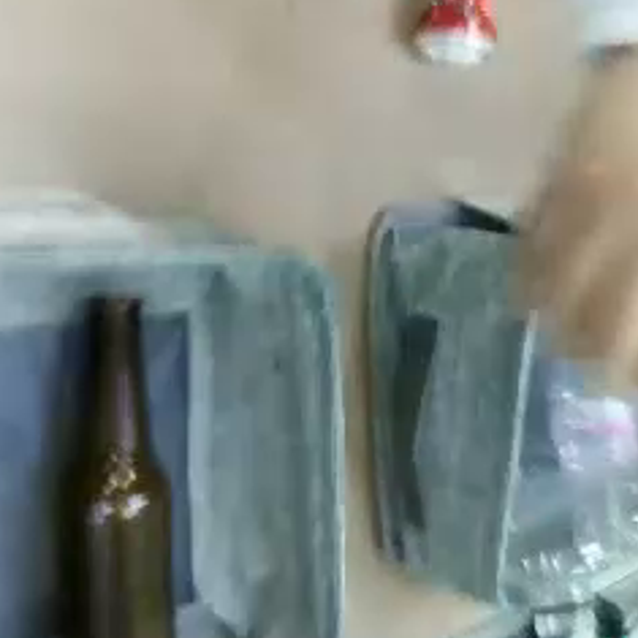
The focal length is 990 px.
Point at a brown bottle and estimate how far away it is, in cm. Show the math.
Location: (126, 614)
Opposite edges: (77, 509), (169, 509)
Size in pixels = 169 - 77 = 92 px
True size ≈ 4.2 cm
Distance from the camera = focal length × true size / size in pixels = 990 × 4.2 / 92 = 45.2 cm
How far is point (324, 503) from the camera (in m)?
0.480
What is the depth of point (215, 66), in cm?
47.6
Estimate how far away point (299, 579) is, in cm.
50.8
